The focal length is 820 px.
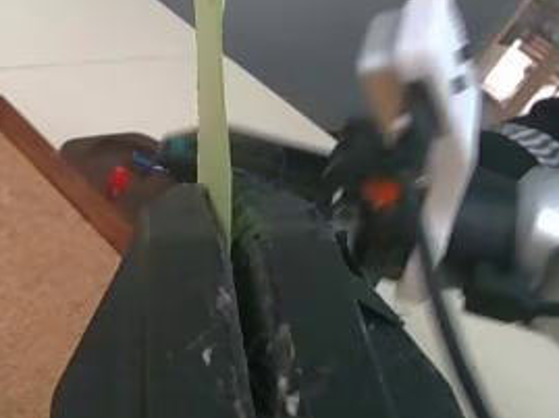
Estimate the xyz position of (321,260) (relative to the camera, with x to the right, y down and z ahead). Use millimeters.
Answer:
(3, 5, 76)

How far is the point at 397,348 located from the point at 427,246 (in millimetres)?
224

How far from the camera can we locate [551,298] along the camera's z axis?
318 millimetres

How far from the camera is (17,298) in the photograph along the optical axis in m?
0.256

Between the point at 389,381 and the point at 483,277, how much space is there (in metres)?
0.258

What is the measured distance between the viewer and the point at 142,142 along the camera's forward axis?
1.313ft

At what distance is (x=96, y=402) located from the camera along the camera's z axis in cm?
6.3

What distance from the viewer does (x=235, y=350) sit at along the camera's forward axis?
6.5 centimetres

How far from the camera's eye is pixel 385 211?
0.283m

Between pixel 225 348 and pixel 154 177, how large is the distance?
32.0cm

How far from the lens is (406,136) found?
0.883 feet

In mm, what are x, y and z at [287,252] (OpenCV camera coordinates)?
(1, 4, 76)

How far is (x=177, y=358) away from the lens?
2.51 inches

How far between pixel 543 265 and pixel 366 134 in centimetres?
8.5

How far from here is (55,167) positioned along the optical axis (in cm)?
33.0

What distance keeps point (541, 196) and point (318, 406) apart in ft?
0.891

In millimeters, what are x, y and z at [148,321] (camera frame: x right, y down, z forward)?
(-11, 9, 67)
